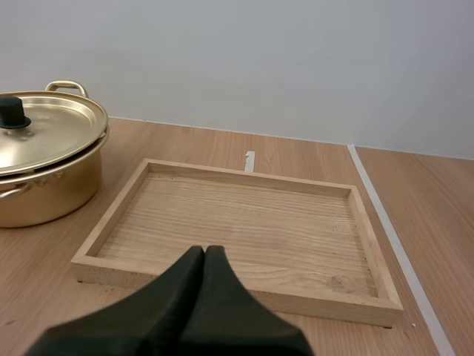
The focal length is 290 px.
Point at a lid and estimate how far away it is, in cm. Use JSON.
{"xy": [47, 126], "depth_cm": 28.9}
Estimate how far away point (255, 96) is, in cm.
44.7
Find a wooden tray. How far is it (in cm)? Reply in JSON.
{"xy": [298, 239], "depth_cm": 28.7}
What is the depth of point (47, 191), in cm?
26.0
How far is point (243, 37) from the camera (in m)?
0.399
